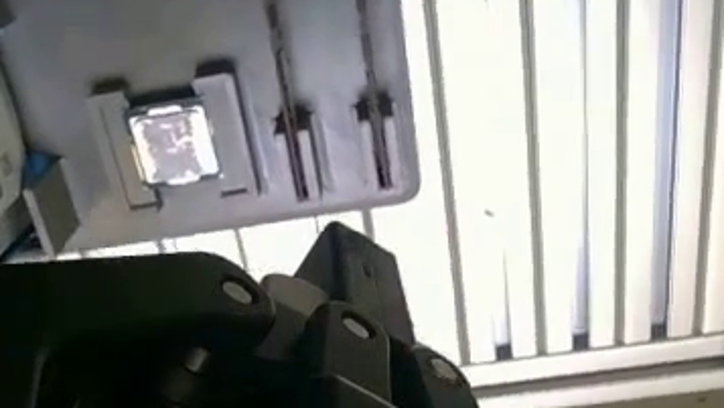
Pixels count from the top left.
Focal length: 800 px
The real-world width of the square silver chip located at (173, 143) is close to 3.5 centimetres.
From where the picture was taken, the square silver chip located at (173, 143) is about 34.6 centimetres away.
